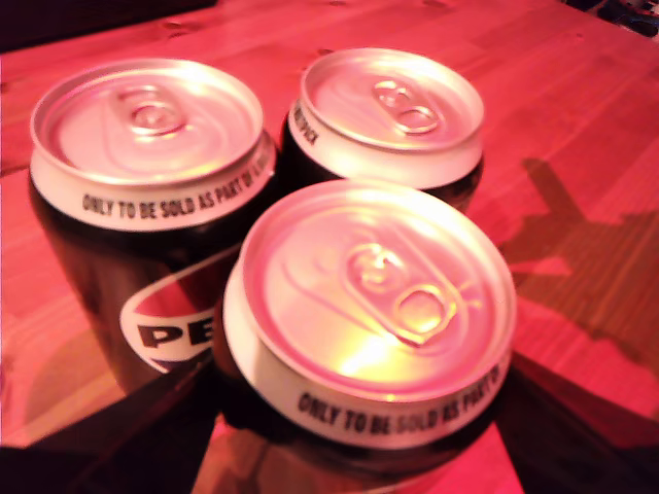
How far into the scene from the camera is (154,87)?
12.2 centimetres

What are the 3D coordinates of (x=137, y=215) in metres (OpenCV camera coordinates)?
(-0.043, -0.008, 0.101)

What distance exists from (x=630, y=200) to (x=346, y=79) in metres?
0.26

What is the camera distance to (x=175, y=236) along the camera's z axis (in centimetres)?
10.4

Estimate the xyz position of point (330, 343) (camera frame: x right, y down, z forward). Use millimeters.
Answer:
(-1, 15, 79)

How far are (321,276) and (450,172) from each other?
0.06 meters

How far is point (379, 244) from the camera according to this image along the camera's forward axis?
94mm

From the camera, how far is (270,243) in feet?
0.30

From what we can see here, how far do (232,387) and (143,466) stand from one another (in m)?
0.02

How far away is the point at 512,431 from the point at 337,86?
102 mm

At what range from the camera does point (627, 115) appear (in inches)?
15.16

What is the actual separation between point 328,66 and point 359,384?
0.10 m

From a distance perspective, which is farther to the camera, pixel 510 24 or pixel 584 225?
pixel 510 24

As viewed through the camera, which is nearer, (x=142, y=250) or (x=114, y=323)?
(x=142, y=250)

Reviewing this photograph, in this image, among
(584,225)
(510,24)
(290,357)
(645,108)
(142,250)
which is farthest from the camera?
(510,24)

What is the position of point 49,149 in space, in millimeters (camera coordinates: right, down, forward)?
(-63, -23, 103)

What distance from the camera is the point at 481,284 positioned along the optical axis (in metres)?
0.09

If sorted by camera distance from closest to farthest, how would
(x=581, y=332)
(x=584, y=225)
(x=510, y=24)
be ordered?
(x=581, y=332), (x=584, y=225), (x=510, y=24)

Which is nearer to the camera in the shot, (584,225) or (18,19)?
(584,225)

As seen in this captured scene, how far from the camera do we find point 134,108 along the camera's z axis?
116mm

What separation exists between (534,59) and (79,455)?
0.48 metres

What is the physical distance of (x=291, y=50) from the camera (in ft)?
1.27

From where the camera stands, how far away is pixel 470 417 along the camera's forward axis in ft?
0.26
